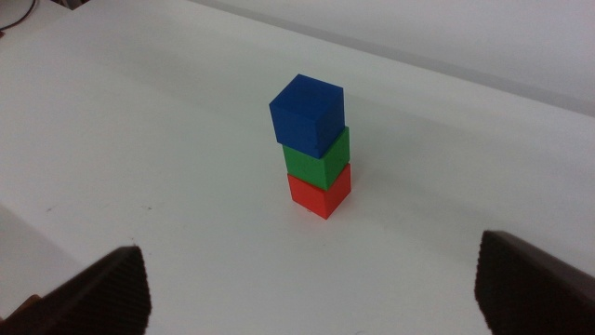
- lens-to-point (204, 125) distance (millimeters): 590
- point (566, 218) camera range (millimeters): 436
- point (297, 70) depth from viewpoint (millimeters): 644
